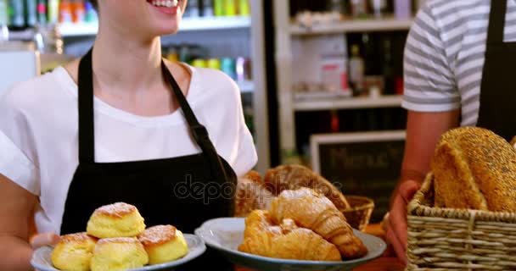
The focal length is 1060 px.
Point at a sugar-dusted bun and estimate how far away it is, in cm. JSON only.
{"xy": [115, 221], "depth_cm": 156.2}
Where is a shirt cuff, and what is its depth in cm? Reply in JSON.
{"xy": [429, 107], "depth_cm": 213.1}
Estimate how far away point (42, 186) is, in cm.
193.0
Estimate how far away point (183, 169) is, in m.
1.930
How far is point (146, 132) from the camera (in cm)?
196.9
